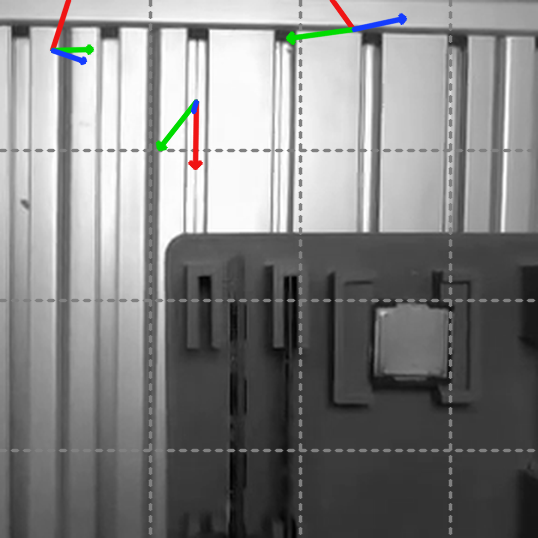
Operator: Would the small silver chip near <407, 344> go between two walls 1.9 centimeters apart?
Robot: nope
